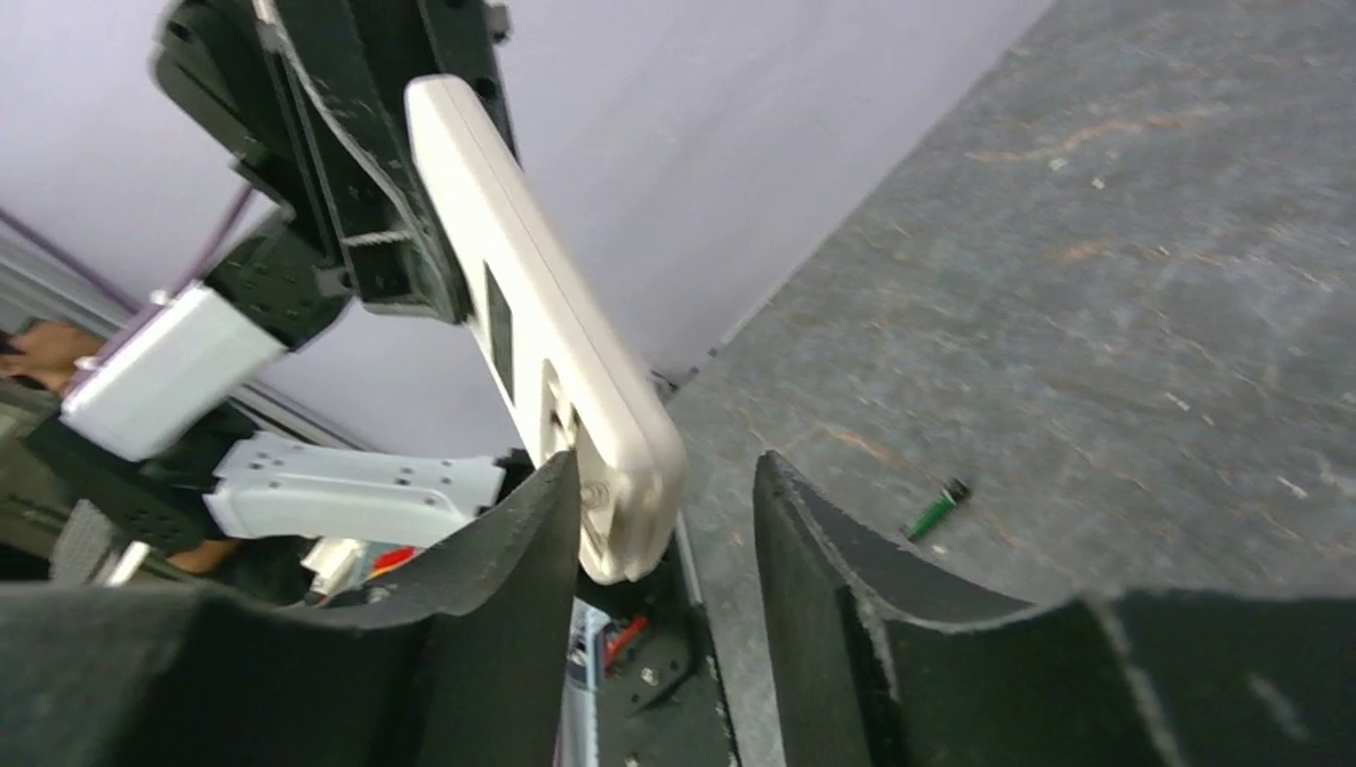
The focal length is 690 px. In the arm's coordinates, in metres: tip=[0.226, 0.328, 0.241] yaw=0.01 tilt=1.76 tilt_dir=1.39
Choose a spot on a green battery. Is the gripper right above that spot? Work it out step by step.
Green battery: pixel (953, 496)
Spot straight below the gripper: (667, 463)
Error right in the image ≈ -0.010 m, ignoring height (the point only appears right of the landing spot because of the viewpoint)
Error up in the image ≈ 0.160 m, ignoring height (the point only appears below the landing spot because of the viewpoint)
Image right, in the arm's axes = (cos(yaw), sin(yaw)) = (cos(0.01), sin(0.01)) = (1.000, 0.010)
Image up, in the arm's axes = (-sin(yaw), cos(yaw)) = (-0.010, 1.000)
Move = error right × image right + error up × image up = -0.010 × (1.000, 0.010) + 0.160 × (-0.010, 1.000) = (-0.012, 0.160) m
Goal = tip + move = (0.226, 0.328) + (-0.012, 0.160) = (0.214, 0.488) m
Length of the move = √((-0.012)² + 0.160²) = 0.160 m
Lined up (within 0.02 m)? 0.160 ≥ 0.02, so no
